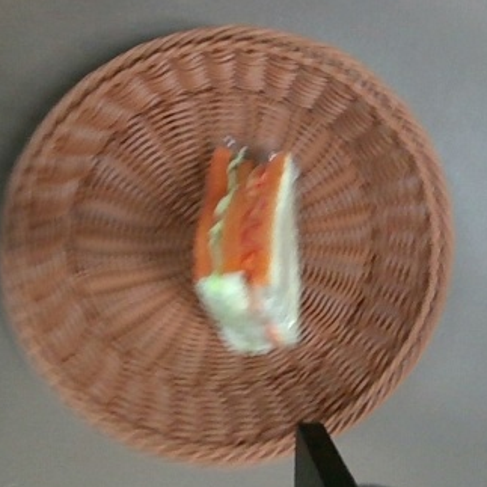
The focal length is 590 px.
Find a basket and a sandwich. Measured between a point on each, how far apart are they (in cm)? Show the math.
Basket: pixel (100, 282), depth: about 41.3 cm
Sandwich: pixel (248, 252), depth: about 30.4 cm
Difference across the image: about 10.2 cm
Depth difference = 41.3 - 30.4 = 10.9 cm
Straight-line distance = sqrt(difference across the image^2 + depth difference^2) = sqrt(10.2^2 + 10.9^2) = 14.9 cm
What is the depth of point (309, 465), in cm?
12.9
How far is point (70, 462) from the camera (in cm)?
45.1
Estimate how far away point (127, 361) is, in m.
0.423
